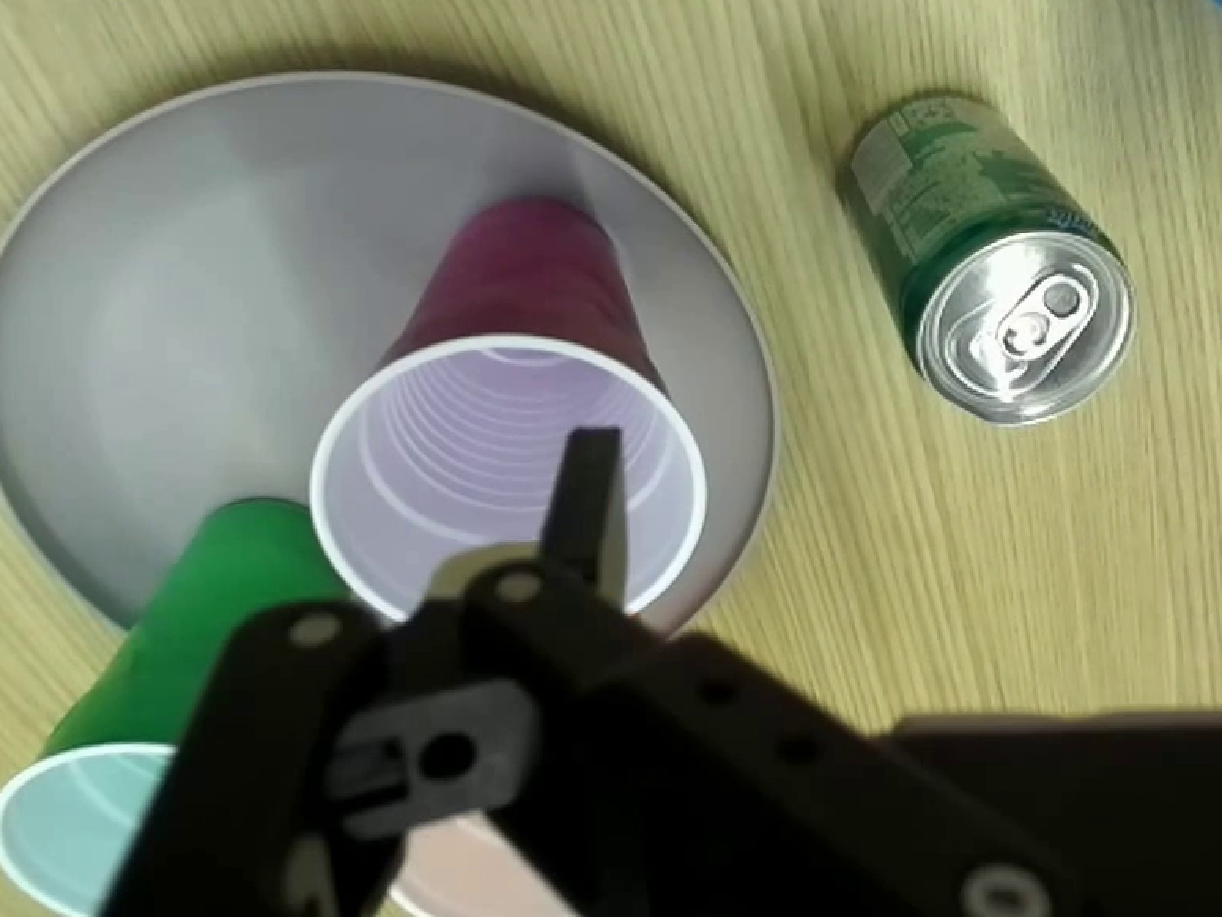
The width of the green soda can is 2.2 inches.
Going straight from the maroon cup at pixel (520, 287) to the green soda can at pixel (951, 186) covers 4.4 inches.
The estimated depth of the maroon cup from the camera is 11.4 inches.
